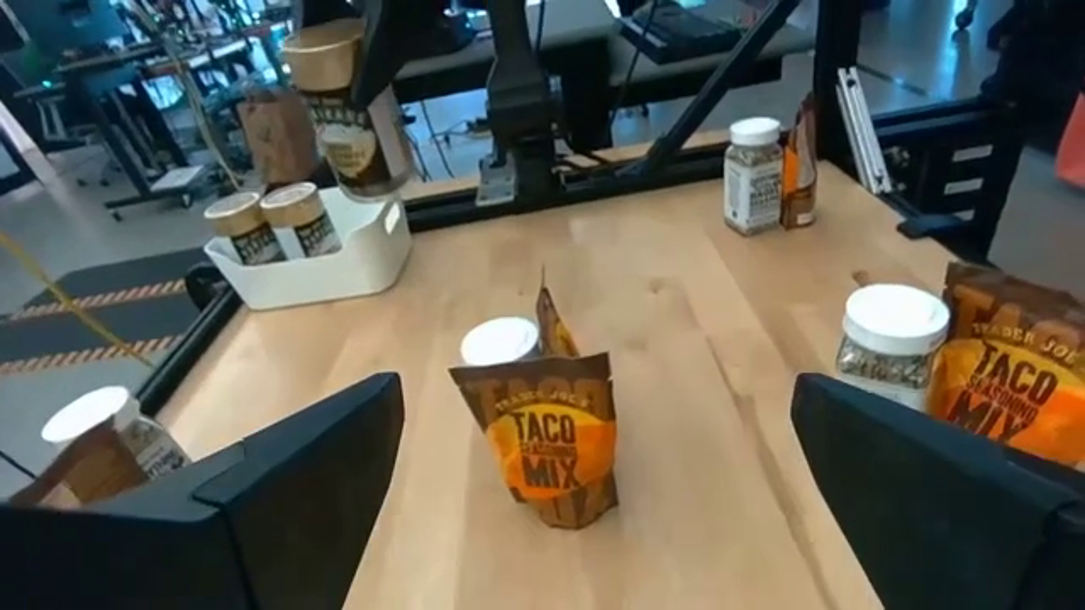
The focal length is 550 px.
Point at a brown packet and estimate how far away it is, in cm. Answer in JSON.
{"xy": [801, 149], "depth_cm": 50.9}
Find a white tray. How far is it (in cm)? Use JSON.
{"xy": [356, 271], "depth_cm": 58.0}
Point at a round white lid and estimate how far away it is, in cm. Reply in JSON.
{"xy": [894, 314], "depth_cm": 26.7}
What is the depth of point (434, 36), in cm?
36.4
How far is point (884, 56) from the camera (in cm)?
345.4
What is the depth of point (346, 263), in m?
0.574
